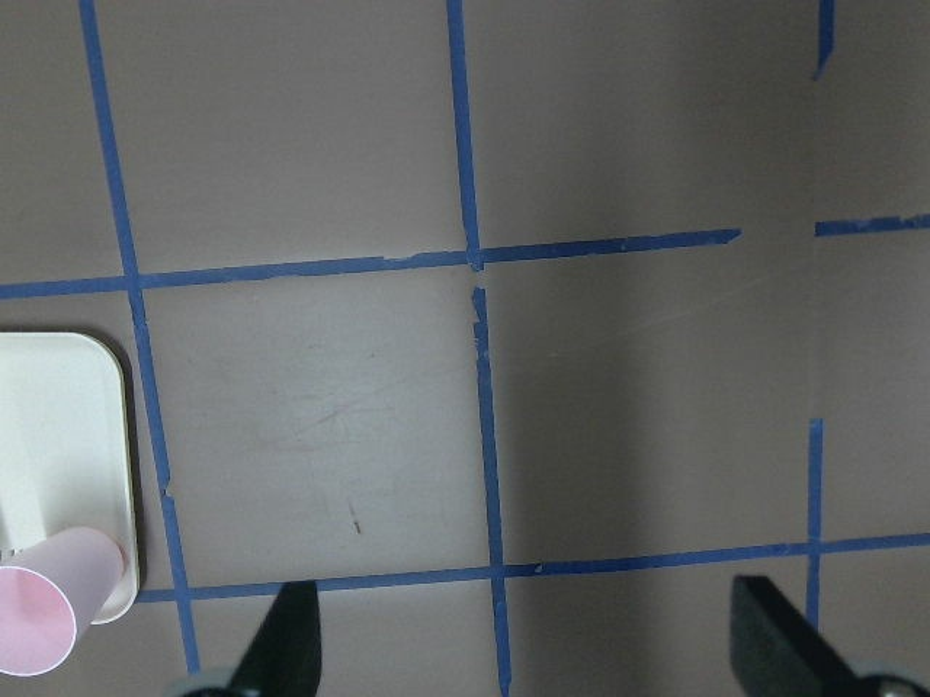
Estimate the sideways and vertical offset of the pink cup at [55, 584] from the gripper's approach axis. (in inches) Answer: It's 10.8 inches to the left and 4.7 inches down in the gripper's frame.
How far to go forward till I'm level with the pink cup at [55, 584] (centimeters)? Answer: It's 24.7 centimeters.
